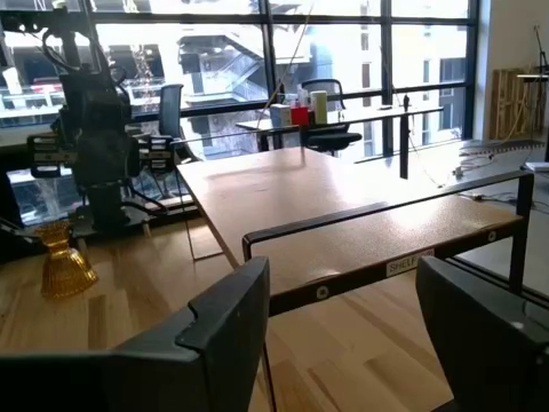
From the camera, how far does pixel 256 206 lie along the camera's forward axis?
333 mm

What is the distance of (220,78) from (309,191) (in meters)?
3.35

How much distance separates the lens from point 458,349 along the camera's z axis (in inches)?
3.08

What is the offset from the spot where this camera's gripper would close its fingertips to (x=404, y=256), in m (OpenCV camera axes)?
(0.055, 0.011, 0.105)

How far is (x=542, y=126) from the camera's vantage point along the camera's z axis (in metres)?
4.84

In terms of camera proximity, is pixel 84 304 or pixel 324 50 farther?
pixel 324 50

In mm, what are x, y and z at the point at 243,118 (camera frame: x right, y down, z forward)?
(-283, -822, 3527)

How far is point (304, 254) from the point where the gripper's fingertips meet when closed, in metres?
0.12

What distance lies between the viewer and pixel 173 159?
0.58 metres

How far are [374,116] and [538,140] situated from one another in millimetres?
3459

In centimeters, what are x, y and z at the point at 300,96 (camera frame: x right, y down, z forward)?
(19.1, -77.9, 263.2)

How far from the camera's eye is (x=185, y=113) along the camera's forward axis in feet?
11.13

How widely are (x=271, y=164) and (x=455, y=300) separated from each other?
16.74 inches

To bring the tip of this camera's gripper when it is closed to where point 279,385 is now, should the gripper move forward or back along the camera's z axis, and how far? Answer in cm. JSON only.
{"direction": "forward", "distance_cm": 21.5}

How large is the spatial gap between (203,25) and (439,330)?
3.68m

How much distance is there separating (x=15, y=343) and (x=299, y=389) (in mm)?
327

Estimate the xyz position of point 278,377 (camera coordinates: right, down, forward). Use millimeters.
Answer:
(4, 153, 331)

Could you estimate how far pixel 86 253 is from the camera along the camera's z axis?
656mm

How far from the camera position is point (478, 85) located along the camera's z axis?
462.9cm

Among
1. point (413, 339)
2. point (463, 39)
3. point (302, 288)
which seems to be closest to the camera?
point (302, 288)

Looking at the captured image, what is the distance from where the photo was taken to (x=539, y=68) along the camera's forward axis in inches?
183.24

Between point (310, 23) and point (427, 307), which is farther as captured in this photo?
point (310, 23)

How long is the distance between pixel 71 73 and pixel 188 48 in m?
3.03

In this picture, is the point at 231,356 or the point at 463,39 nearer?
the point at 231,356

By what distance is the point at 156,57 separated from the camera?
3270 mm

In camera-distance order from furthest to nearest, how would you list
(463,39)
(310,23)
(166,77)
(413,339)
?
(463,39)
(310,23)
(166,77)
(413,339)

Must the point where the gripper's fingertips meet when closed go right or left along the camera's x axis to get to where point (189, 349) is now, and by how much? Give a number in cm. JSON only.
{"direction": "left", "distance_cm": 3.6}
